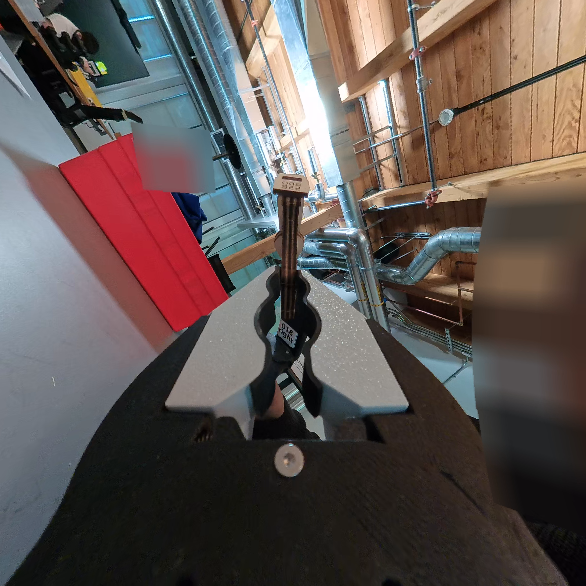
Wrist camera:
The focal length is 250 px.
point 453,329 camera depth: 307.4cm
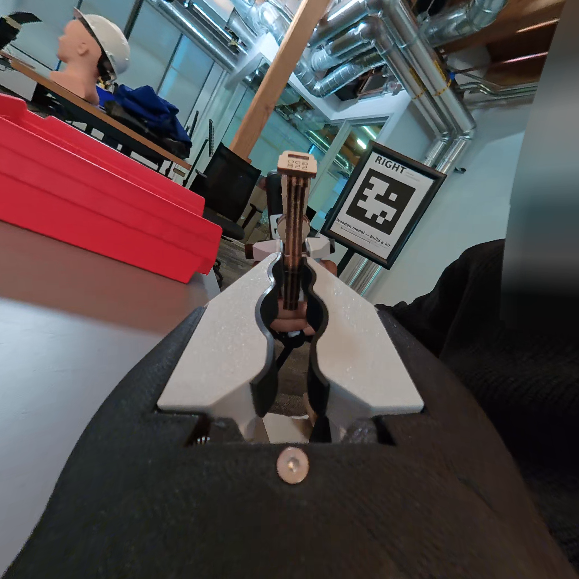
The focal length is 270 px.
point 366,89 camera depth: 346.6cm
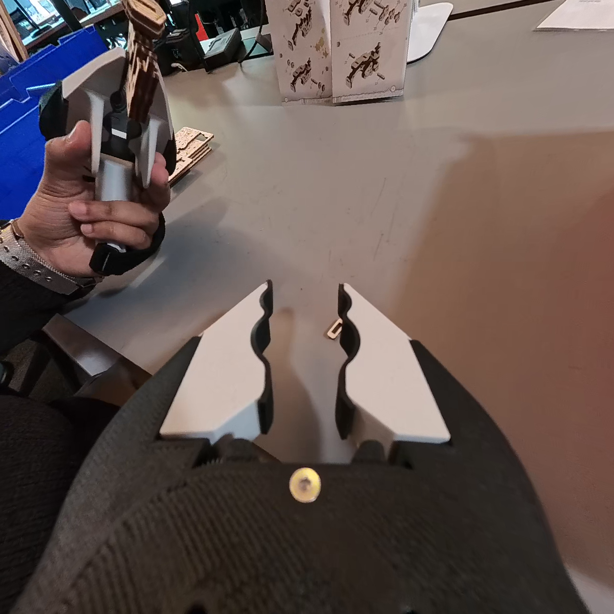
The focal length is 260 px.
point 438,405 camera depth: 6.9cm
